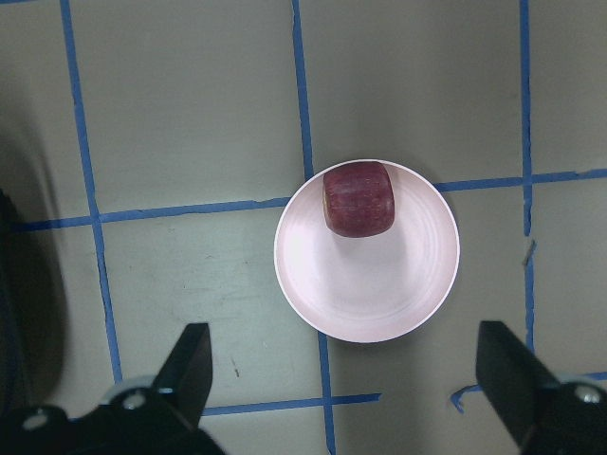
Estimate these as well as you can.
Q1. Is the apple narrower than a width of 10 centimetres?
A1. yes

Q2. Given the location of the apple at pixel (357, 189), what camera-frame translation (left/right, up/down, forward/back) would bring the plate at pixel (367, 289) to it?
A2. 2.1 centimetres to the left, 10.6 centimetres up and 9.0 centimetres back

